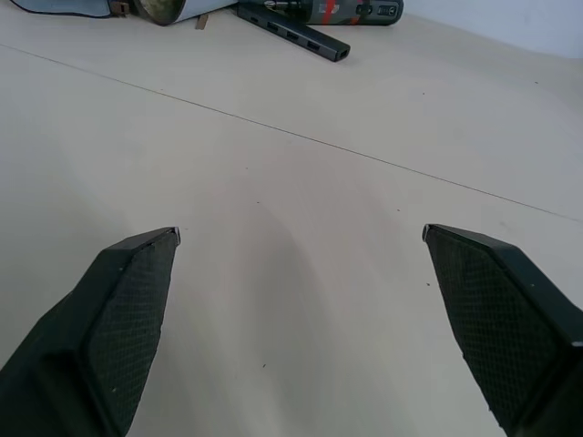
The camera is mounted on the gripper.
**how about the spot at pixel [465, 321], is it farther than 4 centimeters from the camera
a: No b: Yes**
b: Yes

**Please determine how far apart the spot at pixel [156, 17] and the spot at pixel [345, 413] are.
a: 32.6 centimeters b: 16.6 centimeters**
a: 32.6 centimeters

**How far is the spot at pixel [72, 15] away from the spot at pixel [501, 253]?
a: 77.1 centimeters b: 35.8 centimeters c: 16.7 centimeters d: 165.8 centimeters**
b: 35.8 centimeters

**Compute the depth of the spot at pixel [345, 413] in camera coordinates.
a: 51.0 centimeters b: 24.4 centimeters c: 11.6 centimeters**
c: 11.6 centimeters

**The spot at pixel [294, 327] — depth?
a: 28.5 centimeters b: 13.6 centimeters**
b: 13.6 centimeters

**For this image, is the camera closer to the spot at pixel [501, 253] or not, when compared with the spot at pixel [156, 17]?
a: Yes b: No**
a: Yes

